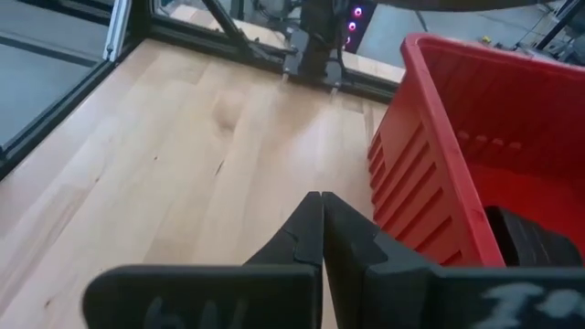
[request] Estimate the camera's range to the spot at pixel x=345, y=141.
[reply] 548 mm
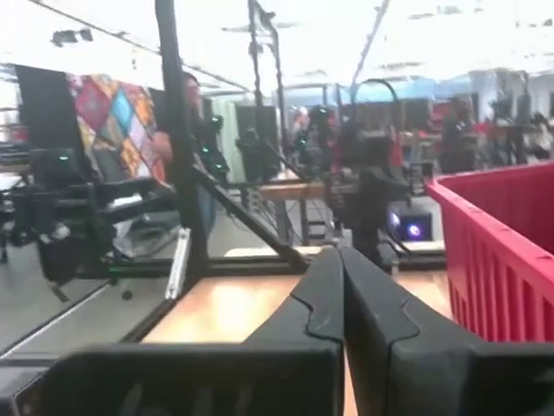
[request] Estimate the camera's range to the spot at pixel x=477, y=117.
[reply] 4791 mm
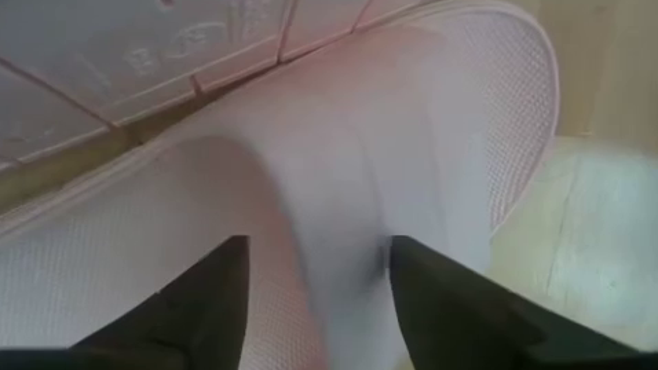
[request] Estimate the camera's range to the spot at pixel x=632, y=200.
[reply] 258 mm
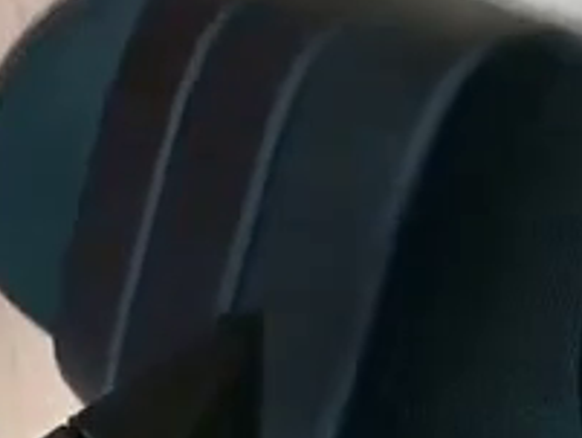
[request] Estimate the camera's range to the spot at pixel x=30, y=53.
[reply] 208 mm
